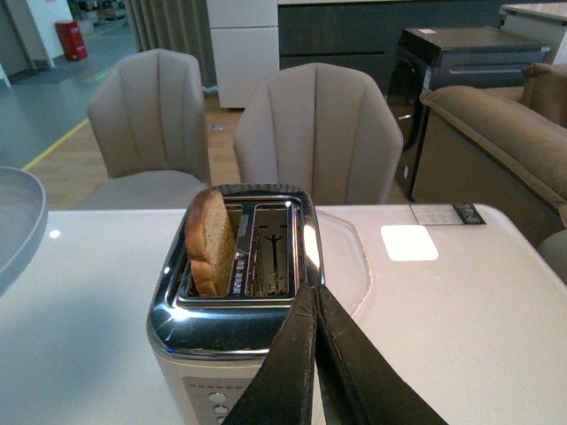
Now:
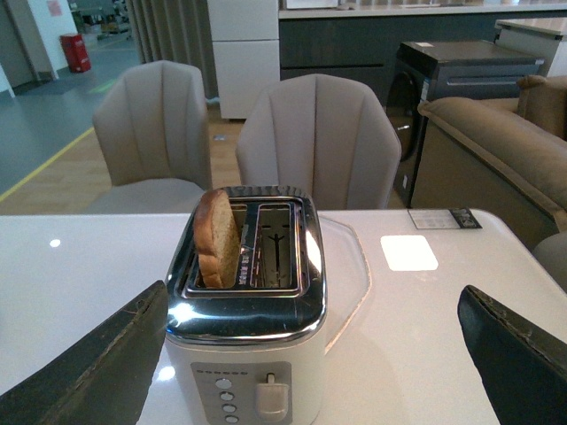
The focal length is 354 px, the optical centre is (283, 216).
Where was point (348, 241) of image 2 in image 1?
[348, 237]
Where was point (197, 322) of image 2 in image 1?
[188, 335]
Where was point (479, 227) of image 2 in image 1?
[483, 223]
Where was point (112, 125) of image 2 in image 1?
[107, 116]
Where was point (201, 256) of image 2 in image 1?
[193, 262]
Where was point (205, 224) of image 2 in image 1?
[198, 228]
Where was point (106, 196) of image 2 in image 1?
[104, 188]
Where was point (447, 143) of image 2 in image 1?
[450, 134]
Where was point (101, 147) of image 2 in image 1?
[97, 139]
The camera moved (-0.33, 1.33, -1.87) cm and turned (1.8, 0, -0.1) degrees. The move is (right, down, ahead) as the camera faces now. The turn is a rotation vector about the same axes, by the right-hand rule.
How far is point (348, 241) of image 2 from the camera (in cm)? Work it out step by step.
Match in image 1: (348, 237)
Lens distortion: small
Corrected for the turn = (348, 237) rotated by (-1.8, 0, 0.1) degrees = (348, 248)
Disparity in y = 248 − 241 = 7 px, too small to triangulate
Depth ≈ 67.6 cm
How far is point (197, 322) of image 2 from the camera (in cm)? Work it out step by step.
Match in image 1: (188, 335)
Lens distortion: small
Corrected for the turn = (188, 335) rotated by (-1.8, 0, 0.1) degrees = (187, 347)
Disparity in y = 347 − 322 = 25 px
Pixels from centre = 347 − 216 = 131 px
Depth = (focal length × move down − pixels from centre × move ahead) ÷ disparity = (354 × 1.33 − 131 × (-1.87)) ÷ 25 = (470.82 − (-244.97)) ÷ 25 = 715.79 ÷ 25 = 28.6 cm
